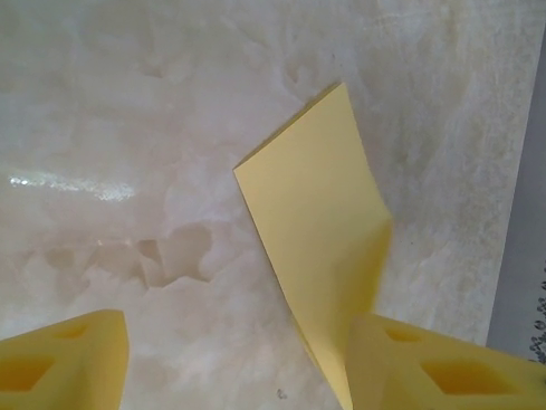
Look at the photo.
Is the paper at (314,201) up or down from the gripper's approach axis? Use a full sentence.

In the gripper's frame, the vertical direction toward the paper at (314,201) is down.

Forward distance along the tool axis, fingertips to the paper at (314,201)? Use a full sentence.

In the pointing direction, the distance still to close between the jaws and the paper is 15.5 centimetres.

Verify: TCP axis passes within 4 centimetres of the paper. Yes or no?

no

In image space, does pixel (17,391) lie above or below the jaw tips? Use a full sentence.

Pixel (17,391) appears below the jaw tips in the picture.

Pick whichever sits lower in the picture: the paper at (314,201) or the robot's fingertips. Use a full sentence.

In the picture, the robot's fingertips appear lower than the paper at (314,201).

